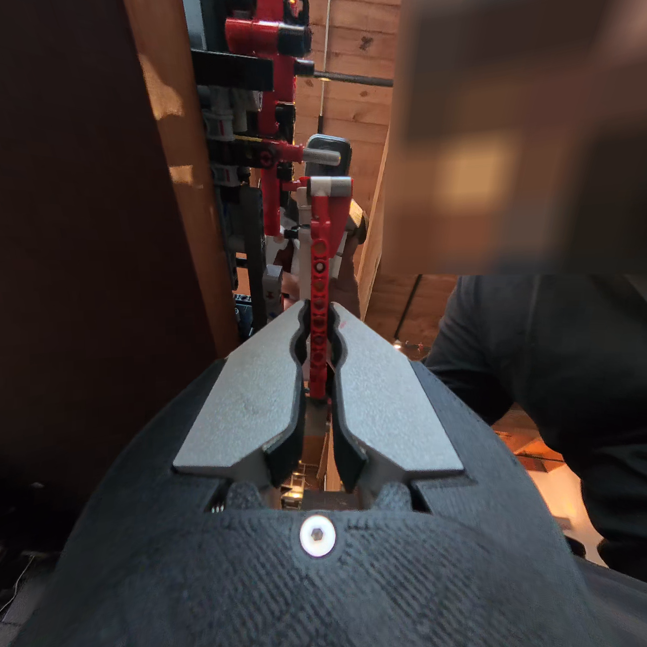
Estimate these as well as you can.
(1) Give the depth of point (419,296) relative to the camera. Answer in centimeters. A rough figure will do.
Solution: approximately 361 cm
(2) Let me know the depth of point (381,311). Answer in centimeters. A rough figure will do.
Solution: approximately 384 cm
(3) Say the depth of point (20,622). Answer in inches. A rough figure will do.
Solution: approximately 16 in
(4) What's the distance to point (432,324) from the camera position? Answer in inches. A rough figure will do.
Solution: approximately 152 in
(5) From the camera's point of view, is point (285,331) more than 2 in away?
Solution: yes
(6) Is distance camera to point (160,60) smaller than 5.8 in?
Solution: yes
